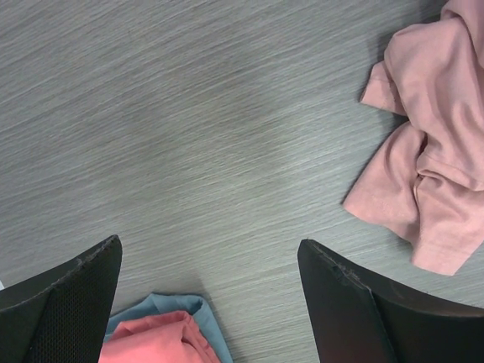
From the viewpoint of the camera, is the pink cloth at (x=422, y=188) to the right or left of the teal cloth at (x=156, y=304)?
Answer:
right
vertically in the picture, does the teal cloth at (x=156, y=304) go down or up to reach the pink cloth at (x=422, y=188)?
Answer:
up
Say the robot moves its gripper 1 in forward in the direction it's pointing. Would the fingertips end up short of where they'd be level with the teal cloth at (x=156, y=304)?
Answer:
Yes
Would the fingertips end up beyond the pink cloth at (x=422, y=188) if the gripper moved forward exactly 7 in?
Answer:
Yes
